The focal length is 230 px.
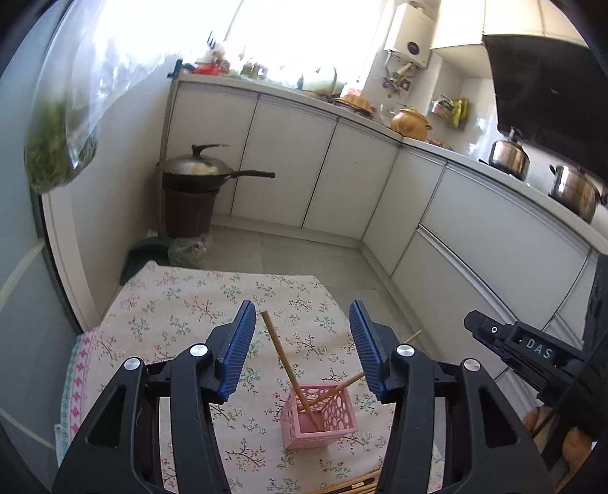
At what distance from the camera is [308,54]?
1.272 metres

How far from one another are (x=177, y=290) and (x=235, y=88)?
3.046 ft

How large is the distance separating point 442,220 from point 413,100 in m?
1.208

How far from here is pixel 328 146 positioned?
1111 mm

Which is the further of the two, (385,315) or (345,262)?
(345,262)

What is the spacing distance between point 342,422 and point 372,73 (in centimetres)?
196.0

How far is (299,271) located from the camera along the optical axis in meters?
1.142

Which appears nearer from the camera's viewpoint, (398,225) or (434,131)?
(398,225)

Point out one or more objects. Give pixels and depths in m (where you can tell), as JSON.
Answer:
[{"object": "pink perforated holder", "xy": [320, 415]}, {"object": "floral tablecloth", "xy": [182, 315], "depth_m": 0.395}, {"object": "brown bin", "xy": [189, 214], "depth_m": 0.874}]

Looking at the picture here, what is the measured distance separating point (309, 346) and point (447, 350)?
0.653 meters

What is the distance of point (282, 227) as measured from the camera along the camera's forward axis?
1329 mm

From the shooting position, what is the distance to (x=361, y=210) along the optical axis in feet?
4.459

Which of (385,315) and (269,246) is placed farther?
(269,246)

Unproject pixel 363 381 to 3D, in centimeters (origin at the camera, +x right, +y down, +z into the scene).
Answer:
(11.4, 25.5, 38.8)

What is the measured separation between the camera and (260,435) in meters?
0.257

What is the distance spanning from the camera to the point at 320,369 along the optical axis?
397 mm

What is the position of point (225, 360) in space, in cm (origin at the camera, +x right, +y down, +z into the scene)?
(-3.0, 4.2, 7.8)

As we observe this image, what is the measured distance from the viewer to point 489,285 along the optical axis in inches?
23.89
